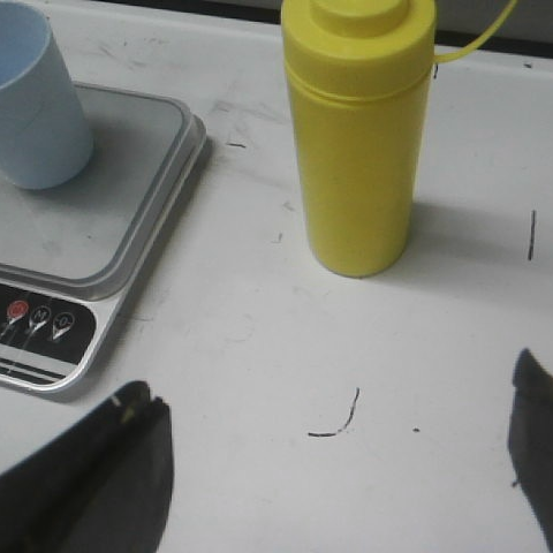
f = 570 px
Input: Estimate the distance between the camera and the scale at (53,258).
Output: Approx. 0.318 m
Input: How do I get my jaws over to the bottle at (357,54)? Need all three directions.
Output: 0.008 m to the right, 0.069 m up, 0.123 m forward
Input: In the approach direction, what's the distance between the fingertips and the cup at (22,118)?
Output: Approx. 0.193 m
